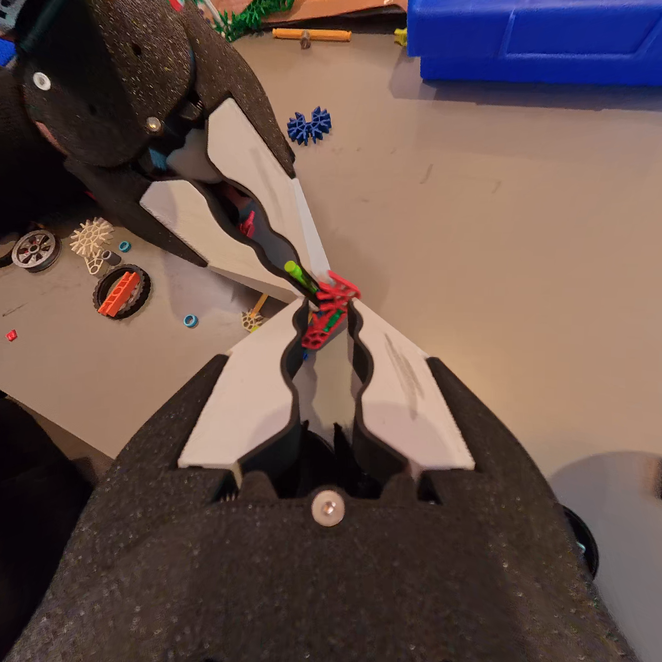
Prompt: How far off is the white connector at (91,238) from whoever took this picture? Roughly is fine.
Response: 24cm

Prompt: Estimate the distance between the camera and the wheel hub at (34,250). Roughly is fine.
Response: 24cm

Prompt: Is the camera closer to the blue bin at (537,43) than to the spot at (129,158)? Reply YES or NO.
Response: NO

Prompt: farther from camera: the spot at (652,163) or the spot at (184,183)?
Response: The spot at (652,163)

Prompt: Let me check the distance from the spot at (622,456) to the white connector at (91,238). Roughly is fine.
Response: 39cm

Prompt: Is the spot at (350,361) more remote from the camera than the spot at (362,450)? Reply YES or NO.
Response: YES

